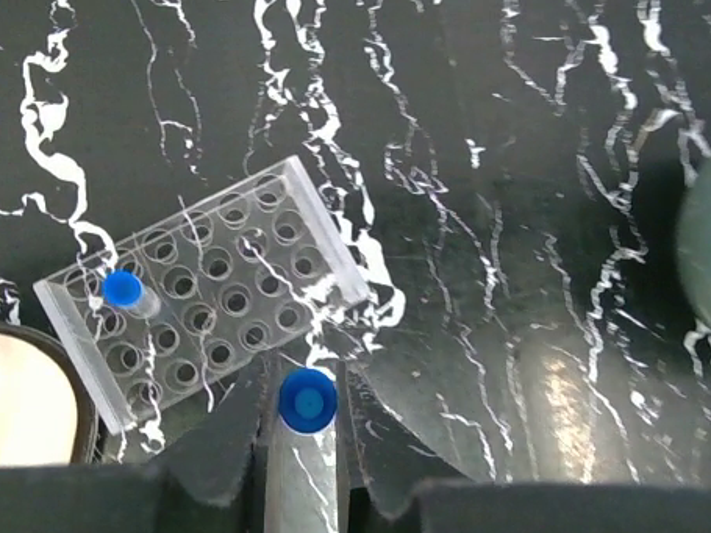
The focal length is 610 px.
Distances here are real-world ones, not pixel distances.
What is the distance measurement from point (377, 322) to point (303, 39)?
15.7 cm

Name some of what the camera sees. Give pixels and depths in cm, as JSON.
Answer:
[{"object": "tube rack", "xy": [232, 288], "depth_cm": 30.5}]

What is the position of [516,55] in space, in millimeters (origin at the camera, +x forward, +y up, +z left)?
(353, 119, -91)

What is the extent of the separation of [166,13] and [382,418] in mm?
287

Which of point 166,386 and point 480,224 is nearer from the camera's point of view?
point 166,386

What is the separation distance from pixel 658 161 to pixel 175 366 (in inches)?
11.53

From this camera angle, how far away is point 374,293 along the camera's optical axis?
1.055ft

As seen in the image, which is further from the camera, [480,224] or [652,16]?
[652,16]

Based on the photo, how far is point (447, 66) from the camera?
34.5 centimetres

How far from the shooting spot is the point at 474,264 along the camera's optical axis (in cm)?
33.3

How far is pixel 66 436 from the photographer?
274 millimetres

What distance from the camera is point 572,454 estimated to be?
33.1cm

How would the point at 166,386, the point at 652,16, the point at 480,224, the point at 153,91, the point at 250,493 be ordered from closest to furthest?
1. the point at 250,493
2. the point at 166,386
3. the point at 153,91
4. the point at 480,224
5. the point at 652,16

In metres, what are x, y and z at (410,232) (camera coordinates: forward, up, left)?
(0.329, 0.018, -0.029)

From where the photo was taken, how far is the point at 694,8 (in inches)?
14.93

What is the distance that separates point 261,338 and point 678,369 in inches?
9.23

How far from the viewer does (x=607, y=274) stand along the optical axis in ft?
1.139

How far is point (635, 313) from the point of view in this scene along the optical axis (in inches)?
13.69
